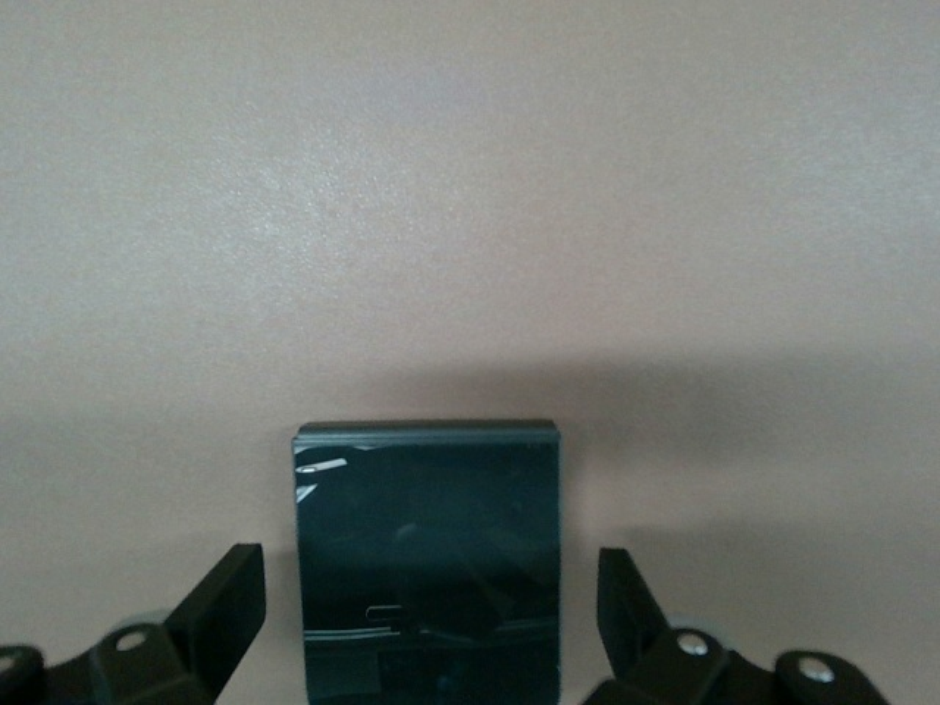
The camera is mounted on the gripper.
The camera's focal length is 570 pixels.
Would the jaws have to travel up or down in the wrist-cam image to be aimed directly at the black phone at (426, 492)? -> up
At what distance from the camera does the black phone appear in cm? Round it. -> 15 centimetres
